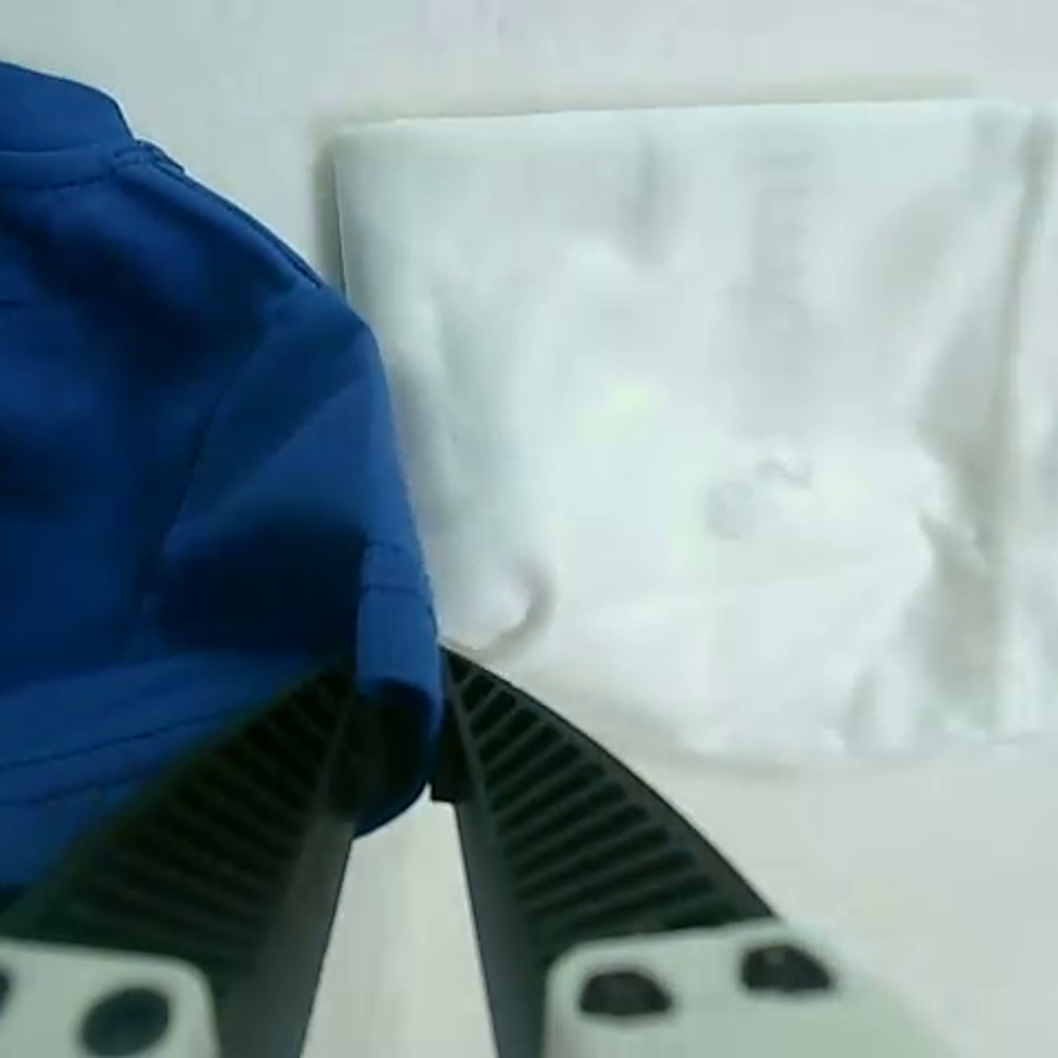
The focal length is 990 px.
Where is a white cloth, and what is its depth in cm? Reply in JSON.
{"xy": [741, 369], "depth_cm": 21.1}
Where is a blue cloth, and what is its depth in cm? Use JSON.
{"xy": [76, 490], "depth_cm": 18.9}
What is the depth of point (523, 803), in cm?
10.3
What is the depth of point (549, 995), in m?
0.075
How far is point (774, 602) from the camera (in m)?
0.213
